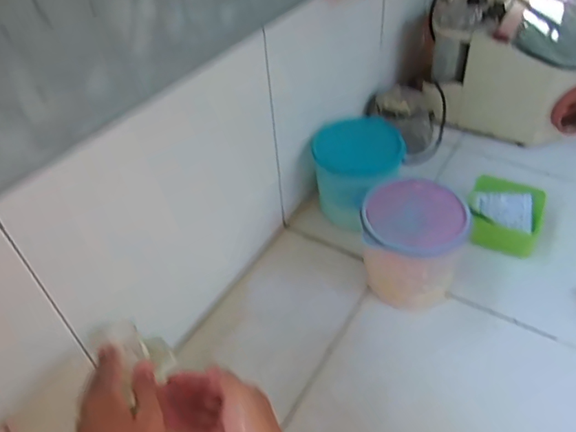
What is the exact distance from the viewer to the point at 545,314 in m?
0.75

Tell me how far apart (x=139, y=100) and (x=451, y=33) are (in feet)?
2.40

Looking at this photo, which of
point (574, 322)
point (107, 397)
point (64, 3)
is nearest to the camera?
point (64, 3)

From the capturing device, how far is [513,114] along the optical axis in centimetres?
100.9

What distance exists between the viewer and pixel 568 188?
1.02 meters

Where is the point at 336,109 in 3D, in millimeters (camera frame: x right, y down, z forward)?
(106, -231, 1022)

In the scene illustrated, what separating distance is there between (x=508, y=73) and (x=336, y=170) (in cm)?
44.0

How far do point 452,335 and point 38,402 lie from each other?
58.3cm

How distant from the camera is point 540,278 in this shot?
788 mm

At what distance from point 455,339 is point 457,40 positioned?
0.62 meters

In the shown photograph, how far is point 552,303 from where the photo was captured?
75.3 cm

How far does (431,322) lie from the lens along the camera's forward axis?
2.606ft

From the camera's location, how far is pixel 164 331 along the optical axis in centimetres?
68.6

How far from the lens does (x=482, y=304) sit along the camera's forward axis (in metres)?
0.78

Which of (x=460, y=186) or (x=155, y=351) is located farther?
(x=460, y=186)

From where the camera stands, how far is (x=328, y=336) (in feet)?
2.53

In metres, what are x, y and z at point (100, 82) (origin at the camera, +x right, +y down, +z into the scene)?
(-0.179, -0.129, 0.479)

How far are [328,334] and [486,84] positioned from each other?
64.2cm

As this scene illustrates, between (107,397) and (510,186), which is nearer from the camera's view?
(107,397)

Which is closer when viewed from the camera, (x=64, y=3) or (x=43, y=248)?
(x=64, y=3)

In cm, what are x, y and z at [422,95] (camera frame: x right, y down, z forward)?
(31.4, -28.0, 108.0)

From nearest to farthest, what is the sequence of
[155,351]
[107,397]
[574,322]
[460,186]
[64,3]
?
1. [64,3]
2. [107,397]
3. [155,351]
4. [574,322]
5. [460,186]

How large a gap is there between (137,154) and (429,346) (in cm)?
53.8
